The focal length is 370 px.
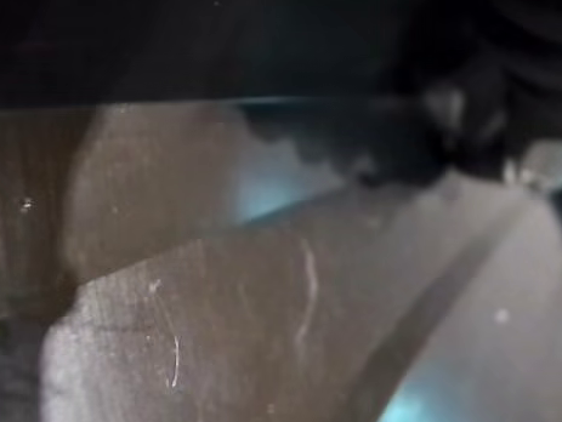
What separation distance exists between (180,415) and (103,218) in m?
0.059

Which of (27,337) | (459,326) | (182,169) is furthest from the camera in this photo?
(459,326)

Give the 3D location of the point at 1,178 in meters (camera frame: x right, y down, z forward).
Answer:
(-0.064, -0.008, 0.087)

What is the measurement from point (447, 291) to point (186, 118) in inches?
5.86

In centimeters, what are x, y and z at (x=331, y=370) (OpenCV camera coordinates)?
(1.6, 5.1, 11.9)

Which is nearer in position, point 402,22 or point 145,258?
point 145,258

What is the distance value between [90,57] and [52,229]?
0.044m

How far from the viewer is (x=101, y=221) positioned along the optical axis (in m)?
0.105

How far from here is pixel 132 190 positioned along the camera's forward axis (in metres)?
0.112

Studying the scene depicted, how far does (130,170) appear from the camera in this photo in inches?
4.41

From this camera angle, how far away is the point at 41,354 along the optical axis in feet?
0.302

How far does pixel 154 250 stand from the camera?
104mm

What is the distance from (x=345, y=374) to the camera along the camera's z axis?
0.400 ft

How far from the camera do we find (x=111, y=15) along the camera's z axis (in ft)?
0.280

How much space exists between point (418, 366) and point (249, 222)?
8.9 cm

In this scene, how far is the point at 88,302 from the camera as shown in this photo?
9.4cm

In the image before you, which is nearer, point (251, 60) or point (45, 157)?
point (45, 157)

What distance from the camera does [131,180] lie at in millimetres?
112

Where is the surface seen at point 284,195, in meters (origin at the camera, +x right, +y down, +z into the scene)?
(0.002, -0.007, 0.155)

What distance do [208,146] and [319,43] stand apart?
72mm

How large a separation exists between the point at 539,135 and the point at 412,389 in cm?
13.1

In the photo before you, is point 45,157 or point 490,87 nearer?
point 45,157

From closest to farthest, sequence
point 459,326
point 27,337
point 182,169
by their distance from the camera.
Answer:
point 27,337
point 182,169
point 459,326
